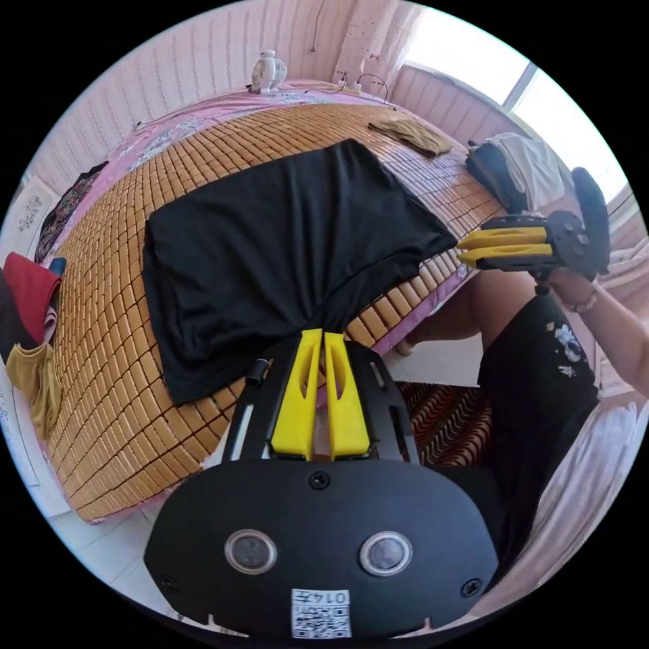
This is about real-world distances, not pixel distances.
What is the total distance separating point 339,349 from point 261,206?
0.273 meters

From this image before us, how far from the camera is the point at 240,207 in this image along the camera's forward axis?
0.245 metres

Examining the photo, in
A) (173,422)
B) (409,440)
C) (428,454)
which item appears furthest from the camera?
(428,454)

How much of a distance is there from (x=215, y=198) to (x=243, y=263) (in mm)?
169

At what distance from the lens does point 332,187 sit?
0.900 feet

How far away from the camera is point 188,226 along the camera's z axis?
22.5 centimetres

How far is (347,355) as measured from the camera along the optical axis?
10.1 centimetres

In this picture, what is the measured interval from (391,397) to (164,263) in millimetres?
316

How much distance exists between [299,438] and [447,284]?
0.340 meters

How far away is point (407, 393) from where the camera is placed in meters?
0.522

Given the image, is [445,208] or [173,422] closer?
[173,422]

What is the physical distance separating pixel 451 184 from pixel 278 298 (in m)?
0.543

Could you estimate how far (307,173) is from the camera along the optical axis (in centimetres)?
27.9

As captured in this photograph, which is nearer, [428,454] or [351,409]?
[351,409]

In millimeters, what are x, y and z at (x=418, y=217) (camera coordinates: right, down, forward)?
(165, -206, 284)

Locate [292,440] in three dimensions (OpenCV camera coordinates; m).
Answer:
(-0.013, 0.039, 0.061)

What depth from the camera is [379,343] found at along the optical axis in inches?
9.30

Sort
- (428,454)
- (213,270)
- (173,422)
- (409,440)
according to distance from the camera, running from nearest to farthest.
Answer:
(409,440), (173,422), (213,270), (428,454)

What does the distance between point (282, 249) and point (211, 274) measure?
9.9cm

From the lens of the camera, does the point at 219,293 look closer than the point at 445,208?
Yes

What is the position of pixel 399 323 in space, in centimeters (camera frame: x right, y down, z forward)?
(9.6, -1.0, 24.4)

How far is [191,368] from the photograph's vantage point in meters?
0.184

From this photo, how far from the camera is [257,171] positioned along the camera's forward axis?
0.891 feet
